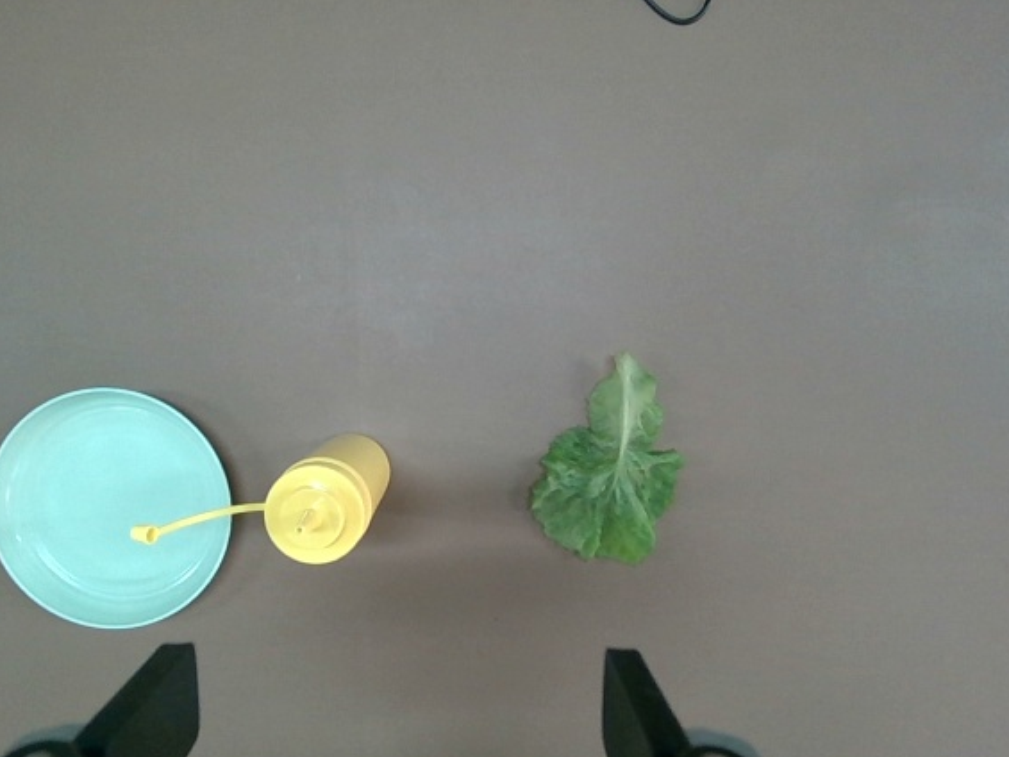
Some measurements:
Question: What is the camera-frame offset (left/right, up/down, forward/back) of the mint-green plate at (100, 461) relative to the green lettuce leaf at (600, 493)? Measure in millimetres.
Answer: left by 412 / up by 26 / forward by 6

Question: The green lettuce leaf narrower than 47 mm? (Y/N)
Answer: N

